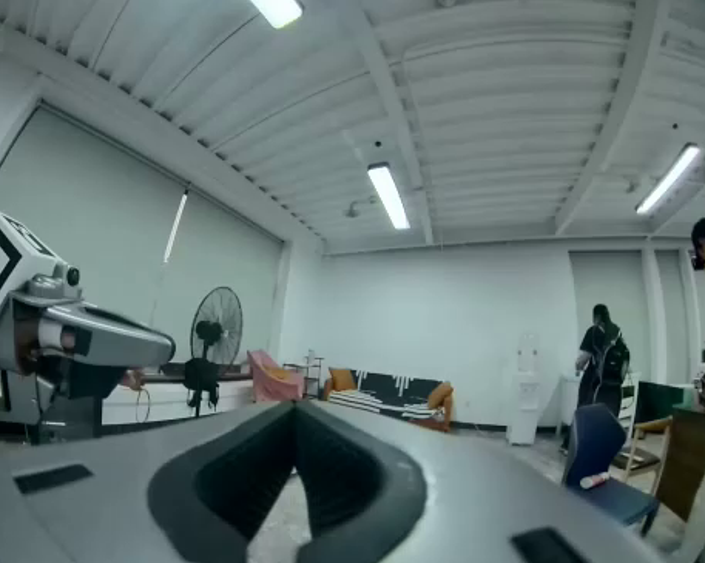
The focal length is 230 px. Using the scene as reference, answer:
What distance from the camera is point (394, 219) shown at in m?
2.776

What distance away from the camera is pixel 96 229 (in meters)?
1.221

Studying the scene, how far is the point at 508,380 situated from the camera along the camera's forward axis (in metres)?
2.995

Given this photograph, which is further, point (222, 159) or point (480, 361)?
point (480, 361)

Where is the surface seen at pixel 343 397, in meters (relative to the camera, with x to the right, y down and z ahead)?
(-0.084, 1.606, 3.056)

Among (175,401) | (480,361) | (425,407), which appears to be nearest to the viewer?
(175,401)

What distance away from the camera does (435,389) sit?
2.981 meters

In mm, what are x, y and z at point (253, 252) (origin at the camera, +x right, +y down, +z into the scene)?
(-1378, -423, 3055)

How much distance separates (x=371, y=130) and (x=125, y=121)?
7.349 ft

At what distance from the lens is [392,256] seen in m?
4.121

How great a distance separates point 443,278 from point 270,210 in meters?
2.825

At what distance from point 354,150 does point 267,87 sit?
3.358 ft

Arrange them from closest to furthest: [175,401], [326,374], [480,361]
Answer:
[175,401] < [480,361] < [326,374]

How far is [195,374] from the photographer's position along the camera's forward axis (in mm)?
1889

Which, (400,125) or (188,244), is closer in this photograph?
(400,125)

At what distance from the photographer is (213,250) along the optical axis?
2433mm

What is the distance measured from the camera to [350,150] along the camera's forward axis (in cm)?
219.9

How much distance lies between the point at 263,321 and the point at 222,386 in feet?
3.628

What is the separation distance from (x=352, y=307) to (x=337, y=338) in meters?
0.607

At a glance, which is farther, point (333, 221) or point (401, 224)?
point (333, 221)

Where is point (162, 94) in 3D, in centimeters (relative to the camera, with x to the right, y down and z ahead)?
(-155.5, -169.2, 127.1)

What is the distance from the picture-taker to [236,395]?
243.9cm

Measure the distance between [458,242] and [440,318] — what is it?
119.5 cm
